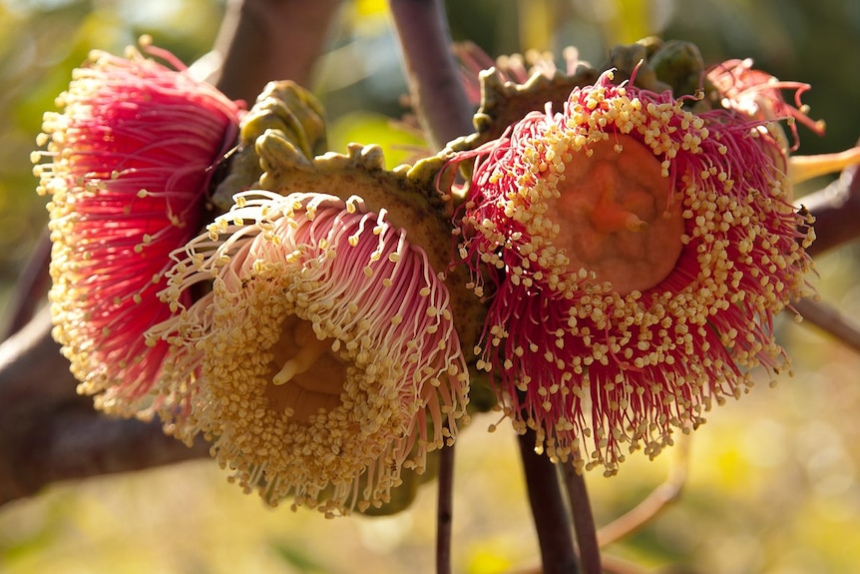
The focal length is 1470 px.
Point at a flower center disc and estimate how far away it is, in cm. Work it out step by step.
Position in the image: (620, 217)
Edges: (598, 143), (640, 288)
Size in pixels = √((640 − 598)² + (288 − 143)²) = 151 px
Actual size ≈ 3.0 cm
Distance = focal length × actual size / size in pixels = 1470 × 3.0 / 151 = 29.2 cm
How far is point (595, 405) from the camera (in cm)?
29.5
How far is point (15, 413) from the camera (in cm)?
40.1
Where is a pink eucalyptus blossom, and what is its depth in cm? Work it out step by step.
Position in the image: (628, 267)
Edges: (574, 461), (675, 99)
Size in pixels = √((675 − 574)² + (461 − 99)²) = 376 px
Actual size ≈ 7.4 cm
Distance = focal length × actual size / size in pixels = 1470 × 7.4 / 376 = 28.9 cm
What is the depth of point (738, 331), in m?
0.29
